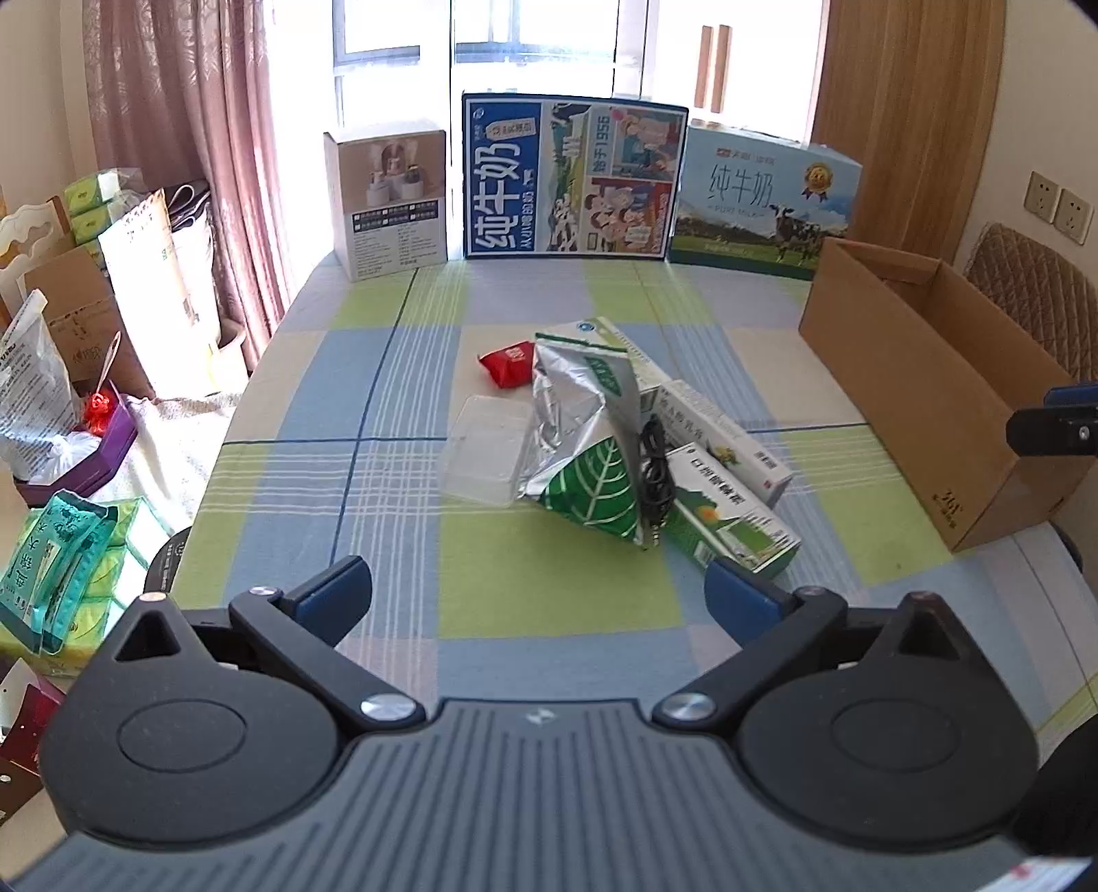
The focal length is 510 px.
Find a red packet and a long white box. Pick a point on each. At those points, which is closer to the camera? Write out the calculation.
Red packet: pixel (508, 364), depth ≈ 43.9 cm
Long white box: pixel (721, 429), depth ≈ 36.3 cm
Compare the depths: 36.3 < 43.9
Answer: long white box
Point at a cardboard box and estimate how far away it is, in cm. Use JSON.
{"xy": [886, 384], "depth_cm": 40.4}
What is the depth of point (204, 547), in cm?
30.4
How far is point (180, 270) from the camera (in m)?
1.06
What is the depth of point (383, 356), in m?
0.48
